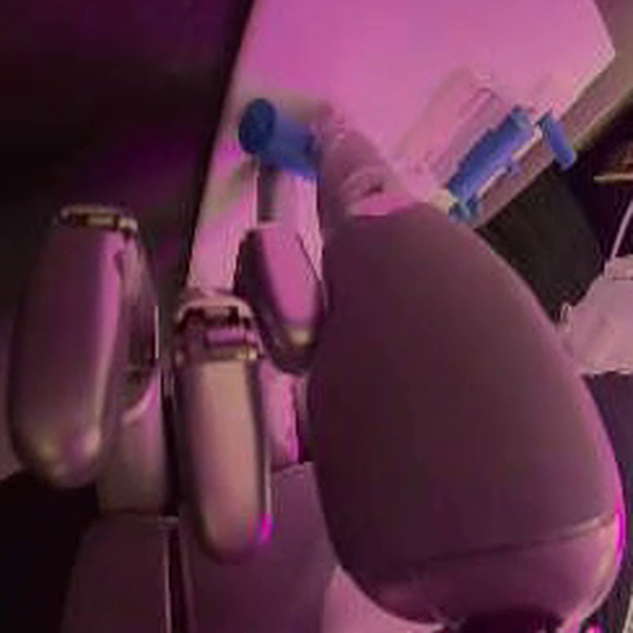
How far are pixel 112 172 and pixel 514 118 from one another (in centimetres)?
19.0

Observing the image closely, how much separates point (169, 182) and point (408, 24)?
94 mm

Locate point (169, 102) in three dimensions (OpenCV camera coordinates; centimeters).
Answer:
(-4.2, -4.6, 8.6)

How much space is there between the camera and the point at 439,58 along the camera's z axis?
0.12 meters

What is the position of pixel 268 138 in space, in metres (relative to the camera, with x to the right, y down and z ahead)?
(-0.015, -0.042, 0.099)

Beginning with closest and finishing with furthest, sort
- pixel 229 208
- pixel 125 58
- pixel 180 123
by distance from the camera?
pixel 125 58
pixel 180 123
pixel 229 208

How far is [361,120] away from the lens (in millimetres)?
135

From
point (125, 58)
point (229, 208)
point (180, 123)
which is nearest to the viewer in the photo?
point (125, 58)

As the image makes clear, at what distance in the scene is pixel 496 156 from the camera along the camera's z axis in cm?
17.7

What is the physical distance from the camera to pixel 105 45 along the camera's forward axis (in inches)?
2.44

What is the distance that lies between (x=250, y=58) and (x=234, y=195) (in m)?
0.06

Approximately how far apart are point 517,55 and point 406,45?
95 mm

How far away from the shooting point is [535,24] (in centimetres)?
13.0

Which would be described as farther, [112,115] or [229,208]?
[229,208]

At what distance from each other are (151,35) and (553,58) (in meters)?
0.24

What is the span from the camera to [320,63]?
98 mm

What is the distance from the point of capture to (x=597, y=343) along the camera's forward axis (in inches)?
11.60

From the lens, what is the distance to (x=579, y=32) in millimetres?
157

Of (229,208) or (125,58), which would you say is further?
(229,208)

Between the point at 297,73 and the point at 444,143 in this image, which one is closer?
the point at 297,73

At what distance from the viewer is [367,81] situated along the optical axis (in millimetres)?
116

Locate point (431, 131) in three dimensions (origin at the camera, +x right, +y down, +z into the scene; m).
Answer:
(0.059, -0.077, 0.163)

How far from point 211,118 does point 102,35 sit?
0.04 m
